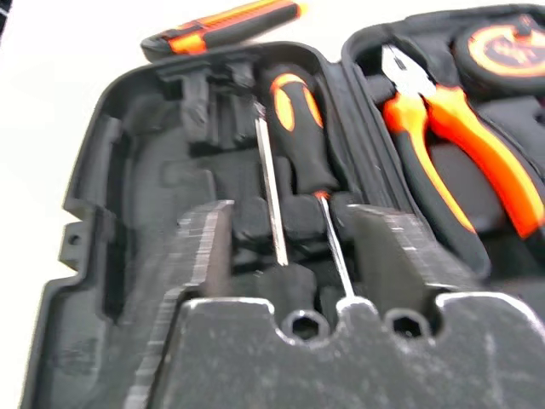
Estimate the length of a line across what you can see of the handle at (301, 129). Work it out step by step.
Actual span ≈ 2.6 cm
Opposite edges: (275, 137), (322, 123)
Apparent span = √((322 - 275)² + (137 - 123)²) = 49 px
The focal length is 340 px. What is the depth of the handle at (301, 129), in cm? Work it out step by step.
Distance = focal length · actual span / apparent span = 340 · 2.6 / 49 = 18.0 cm
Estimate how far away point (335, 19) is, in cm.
27.9
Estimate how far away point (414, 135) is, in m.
0.16
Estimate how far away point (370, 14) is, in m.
0.28
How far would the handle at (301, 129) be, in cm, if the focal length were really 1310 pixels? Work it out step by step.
Distance = focal length · actual span / apparent span = 1310 · 2.6 / 49 = 69.5 cm
